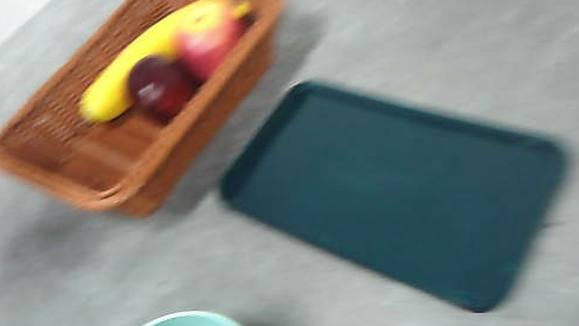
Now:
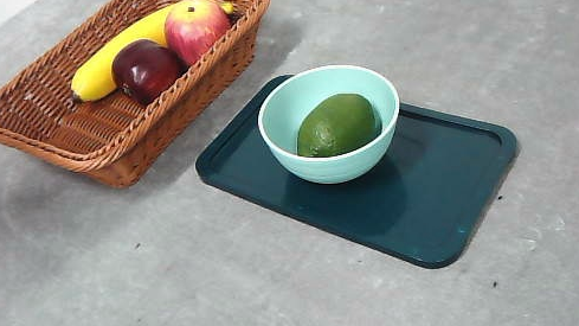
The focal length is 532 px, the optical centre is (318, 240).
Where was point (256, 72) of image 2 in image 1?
[275, 78]
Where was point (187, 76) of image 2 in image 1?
[203, 96]
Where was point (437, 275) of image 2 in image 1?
[484, 319]
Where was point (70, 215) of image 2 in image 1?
[92, 249]
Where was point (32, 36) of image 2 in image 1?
[46, 43]
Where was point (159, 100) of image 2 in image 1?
[174, 126]
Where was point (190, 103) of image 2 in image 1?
[207, 122]
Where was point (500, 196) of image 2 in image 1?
[553, 222]
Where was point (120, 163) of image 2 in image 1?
[137, 197]
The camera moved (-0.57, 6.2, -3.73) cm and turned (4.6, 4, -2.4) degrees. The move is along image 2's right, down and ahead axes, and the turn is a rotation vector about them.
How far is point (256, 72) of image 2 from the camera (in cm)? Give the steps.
Same point in image 1: (275, 78)
Lens distortion: small
With the camera's turn undone = (275, 78) rotated by (-4.6, -4, 2.4) degrees = (245, 120)
Parallax in y = 120 - 72 = 48 px
Pixels from centre = 120 - 240 = -120 px
Depth = (focal length * move down - pixels from centre * move ahead) / parallax = (532 * 6.2 - (-120) * (-3.73)) / 48 = (3298.4 - 447.6) / 48 = 2850.8 / 48 = 59.4 cm
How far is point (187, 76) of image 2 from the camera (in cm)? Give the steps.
Same point in image 1: (203, 96)
Lens distortion: small
With the camera's turn undone = (203, 96) rotated by (-4.6, -4, 2.4) degrees = (171, 133)
Parallax in y = 133 - 76 = 57 px
Pixels from centre = 133 - 240 = -107 px
Depth = (focal length * move down - pixels from centre * move ahead) / parallax = (532 * 6.2 - (-107) * (-3.73)) / 57 = (3298.4 - 399.11) / 57 = 2899.29 / 57 = 50.9 cm
